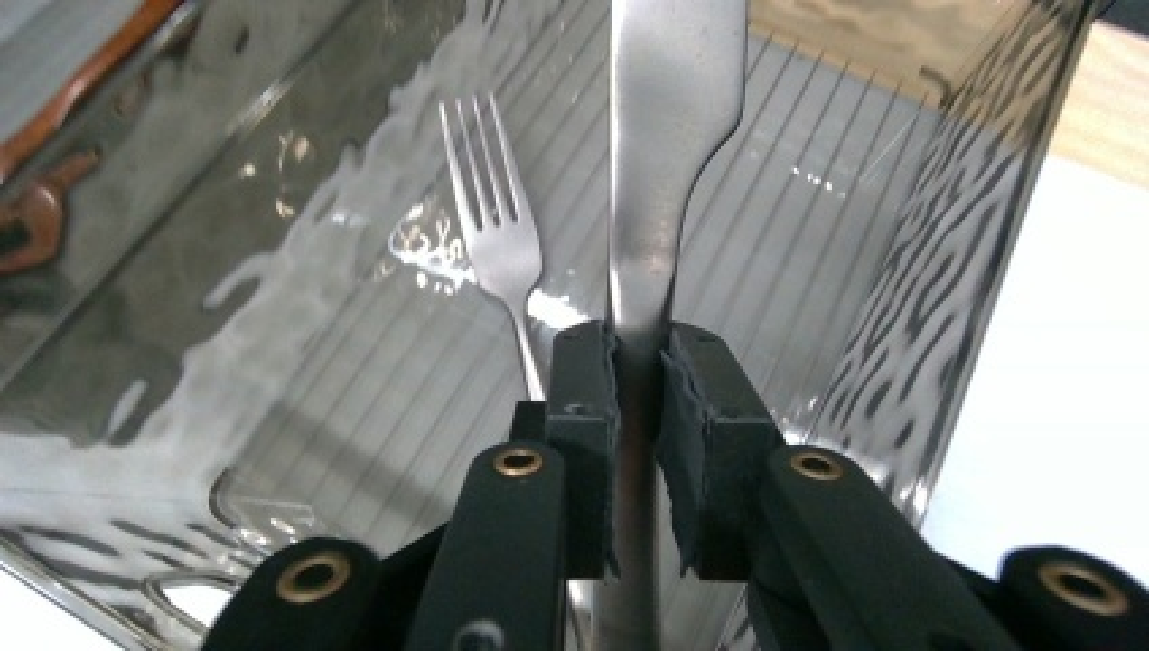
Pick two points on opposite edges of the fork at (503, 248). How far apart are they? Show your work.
Physical size ≈ 2.3 cm
Edges: (471, 257), (536, 240)
Size in the image = √((536 − 471)² + (257 − 240)²) = 67 px
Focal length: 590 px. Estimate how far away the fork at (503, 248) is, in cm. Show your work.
Distance from the camera = focal length × physical size ÷ size in the image = 590 × 2.3 ÷ 67 = 20.3 cm
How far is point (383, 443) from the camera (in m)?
0.18
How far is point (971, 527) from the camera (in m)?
0.17
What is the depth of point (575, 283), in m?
0.19
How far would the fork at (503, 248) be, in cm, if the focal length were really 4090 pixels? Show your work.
Distance from the camera = focal length × physical size ÷ size in the image = 4090 × 2.3 ÷ 67 = 140.4 cm
